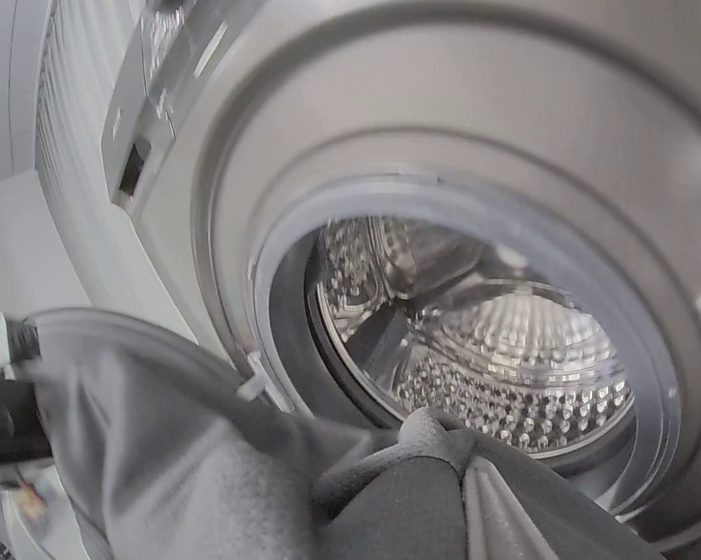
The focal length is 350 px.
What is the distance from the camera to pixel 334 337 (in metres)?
0.386

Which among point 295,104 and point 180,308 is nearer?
point 295,104

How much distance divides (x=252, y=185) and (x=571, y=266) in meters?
0.202

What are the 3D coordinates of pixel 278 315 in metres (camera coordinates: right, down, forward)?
(-0.061, 0.030, 0.299)

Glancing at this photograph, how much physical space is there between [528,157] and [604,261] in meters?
0.053

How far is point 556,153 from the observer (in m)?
0.112

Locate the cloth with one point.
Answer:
(204, 524)

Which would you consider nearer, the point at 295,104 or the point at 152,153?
the point at 295,104

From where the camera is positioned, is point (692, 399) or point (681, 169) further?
point (692, 399)

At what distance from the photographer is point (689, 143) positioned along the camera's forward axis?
75mm

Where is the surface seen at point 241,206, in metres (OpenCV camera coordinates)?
(-0.080, -0.052, 0.254)

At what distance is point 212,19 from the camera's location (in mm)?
172

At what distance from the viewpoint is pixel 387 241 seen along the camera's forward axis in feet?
1.888

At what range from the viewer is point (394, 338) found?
0.556m

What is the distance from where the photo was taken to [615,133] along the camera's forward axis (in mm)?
92

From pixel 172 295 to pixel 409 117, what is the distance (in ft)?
1.209

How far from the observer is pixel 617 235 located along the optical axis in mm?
109

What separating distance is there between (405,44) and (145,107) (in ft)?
0.729
